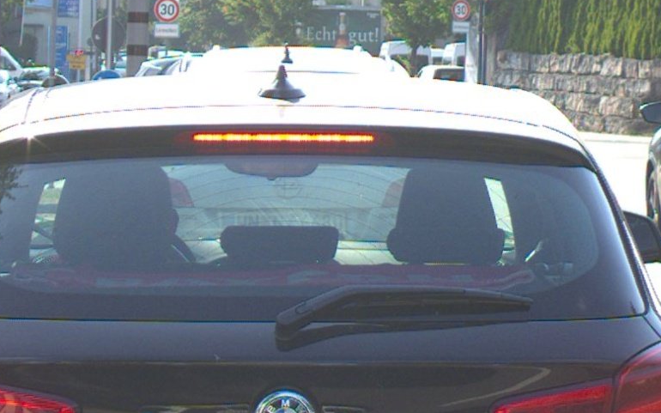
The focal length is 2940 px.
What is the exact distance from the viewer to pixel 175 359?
16.3 feet

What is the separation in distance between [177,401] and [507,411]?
55cm

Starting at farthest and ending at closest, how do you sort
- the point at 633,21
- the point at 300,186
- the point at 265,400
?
the point at 633,21 > the point at 300,186 > the point at 265,400

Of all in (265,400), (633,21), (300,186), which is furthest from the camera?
(633,21)

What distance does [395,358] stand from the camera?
16.3 ft

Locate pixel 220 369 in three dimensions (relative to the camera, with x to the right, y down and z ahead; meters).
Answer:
(-0.19, 0.27, 4.97)

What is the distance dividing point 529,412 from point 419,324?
0.23 m

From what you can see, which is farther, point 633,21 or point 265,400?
point 633,21

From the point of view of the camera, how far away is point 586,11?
251 ft

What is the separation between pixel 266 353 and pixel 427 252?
0.50m

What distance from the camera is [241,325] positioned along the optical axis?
5005mm

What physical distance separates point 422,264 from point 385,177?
0.97ft

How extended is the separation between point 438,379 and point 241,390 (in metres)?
0.33

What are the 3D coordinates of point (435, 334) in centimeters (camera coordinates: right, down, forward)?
(18, 21, 499)

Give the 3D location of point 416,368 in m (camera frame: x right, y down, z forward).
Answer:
(0.15, 0.27, 4.97)

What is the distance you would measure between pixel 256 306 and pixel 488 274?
0.50 metres

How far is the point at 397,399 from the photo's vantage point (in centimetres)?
487

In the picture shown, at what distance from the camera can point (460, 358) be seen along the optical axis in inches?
196

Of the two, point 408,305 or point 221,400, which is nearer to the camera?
point 221,400

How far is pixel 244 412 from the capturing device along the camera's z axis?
16.1 feet

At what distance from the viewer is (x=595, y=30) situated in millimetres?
75790

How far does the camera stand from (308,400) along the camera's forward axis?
16.1 feet

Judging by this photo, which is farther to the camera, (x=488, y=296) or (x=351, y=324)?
(x=488, y=296)
